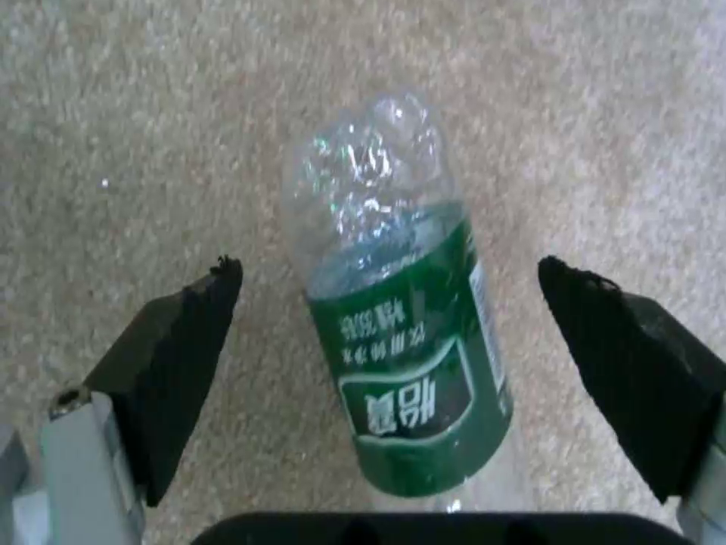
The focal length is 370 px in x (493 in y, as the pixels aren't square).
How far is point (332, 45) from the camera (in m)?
0.161
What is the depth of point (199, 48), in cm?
14.2
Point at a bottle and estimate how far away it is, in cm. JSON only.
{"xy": [376, 225], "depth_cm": 10.4}
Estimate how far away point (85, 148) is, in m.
0.130
